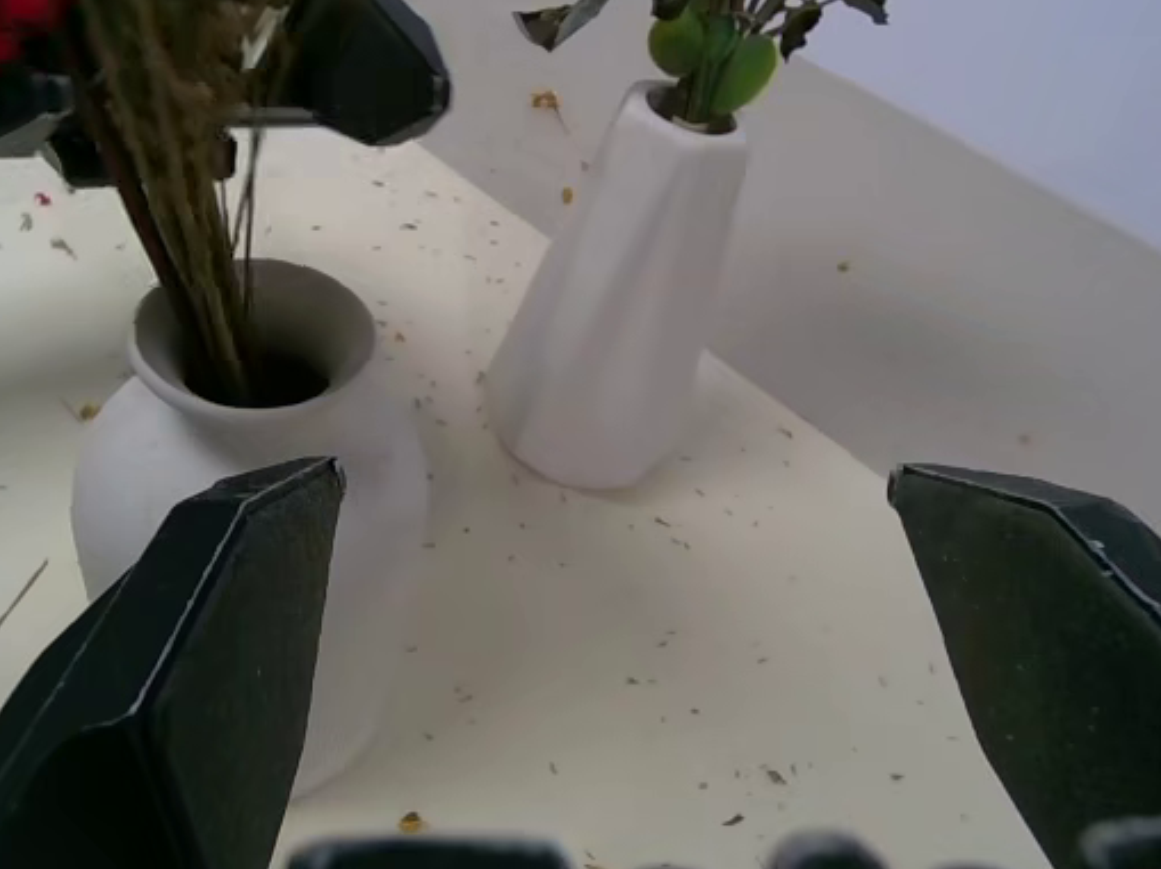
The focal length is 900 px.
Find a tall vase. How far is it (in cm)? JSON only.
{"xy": [591, 375], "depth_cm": 30.7}
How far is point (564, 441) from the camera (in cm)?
32.5
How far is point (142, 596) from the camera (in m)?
0.067
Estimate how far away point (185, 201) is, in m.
0.144
